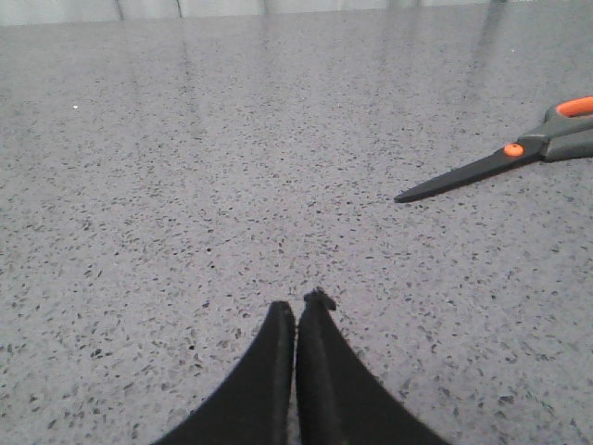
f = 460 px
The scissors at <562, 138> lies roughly 8.7 inches from the fingertips.
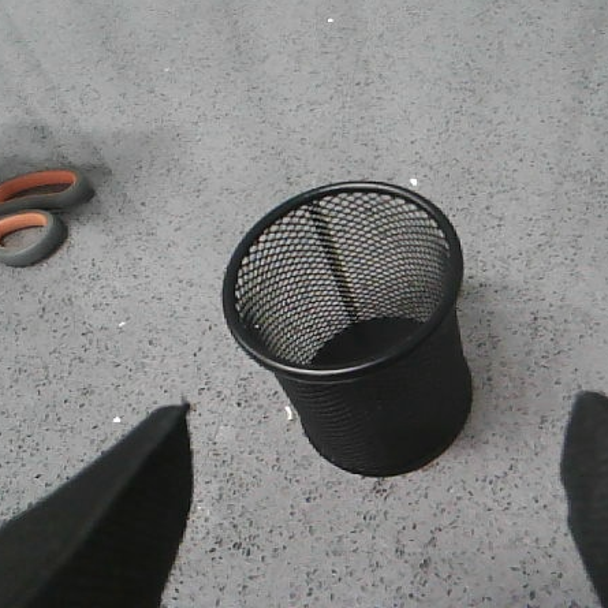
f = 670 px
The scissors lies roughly 15.6 inches from the fingertips.
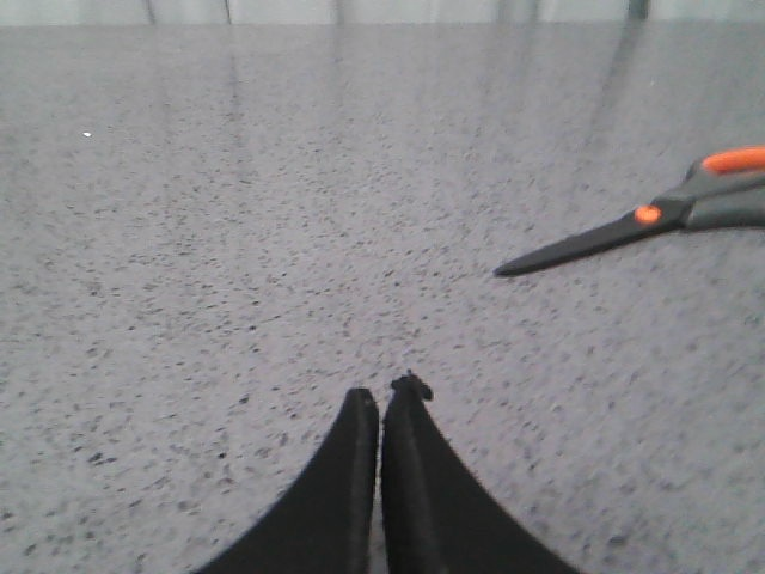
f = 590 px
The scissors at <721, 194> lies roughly 9.2 inches from the fingertips.
